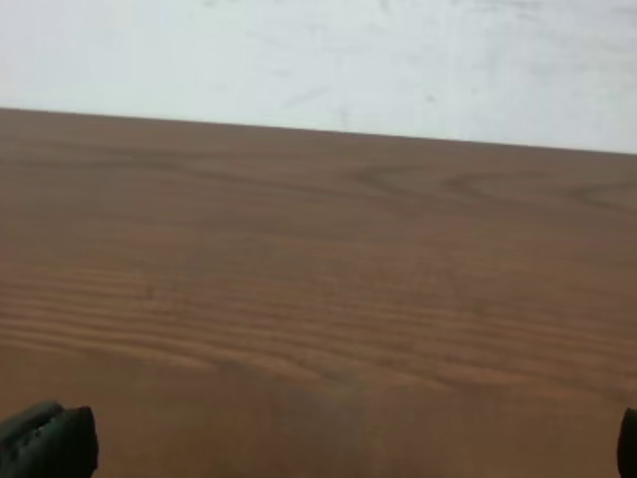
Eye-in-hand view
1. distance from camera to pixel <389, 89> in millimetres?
582 millimetres
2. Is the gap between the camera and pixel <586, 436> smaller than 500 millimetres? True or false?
true
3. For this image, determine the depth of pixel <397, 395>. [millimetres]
313 millimetres
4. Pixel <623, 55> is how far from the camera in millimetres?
530 millimetres
